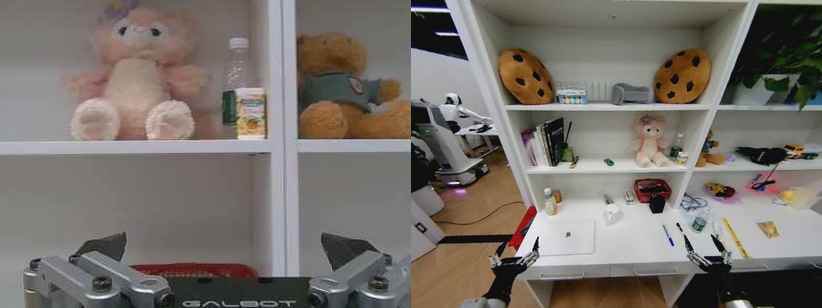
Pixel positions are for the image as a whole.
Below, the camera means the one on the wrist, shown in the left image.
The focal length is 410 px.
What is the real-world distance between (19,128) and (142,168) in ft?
0.854

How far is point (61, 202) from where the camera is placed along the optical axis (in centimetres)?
81.6

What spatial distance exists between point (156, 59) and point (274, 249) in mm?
374

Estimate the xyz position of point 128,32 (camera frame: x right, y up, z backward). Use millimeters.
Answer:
(-131, 210, -705)

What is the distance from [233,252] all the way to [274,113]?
1.134 ft

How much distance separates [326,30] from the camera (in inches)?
33.03

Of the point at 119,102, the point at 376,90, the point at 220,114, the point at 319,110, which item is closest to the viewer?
the point at 319,110

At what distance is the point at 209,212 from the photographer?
0.820 meters

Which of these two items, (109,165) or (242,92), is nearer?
(242,92)

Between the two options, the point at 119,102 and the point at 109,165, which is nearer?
the point at 119,102

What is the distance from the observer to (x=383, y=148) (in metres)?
0.590

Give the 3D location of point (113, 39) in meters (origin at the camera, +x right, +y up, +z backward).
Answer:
(-0.161, 0.200, -0.715)

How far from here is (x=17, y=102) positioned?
820 mm

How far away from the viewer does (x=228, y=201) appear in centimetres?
82.1

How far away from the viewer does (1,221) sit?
2.672 ft

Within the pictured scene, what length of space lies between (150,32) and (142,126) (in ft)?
0.554

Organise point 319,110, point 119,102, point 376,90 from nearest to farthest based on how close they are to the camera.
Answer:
point 319,110
point 119,102
point 376,90

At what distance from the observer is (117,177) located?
32.23 inches

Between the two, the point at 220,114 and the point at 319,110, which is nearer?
the point at 319,110

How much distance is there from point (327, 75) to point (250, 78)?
0.143 metres

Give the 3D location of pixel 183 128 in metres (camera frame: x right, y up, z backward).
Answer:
(-0.032, 0.038, -0.608)

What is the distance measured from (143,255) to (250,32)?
0.487 metres

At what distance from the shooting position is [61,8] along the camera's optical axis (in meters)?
0.823
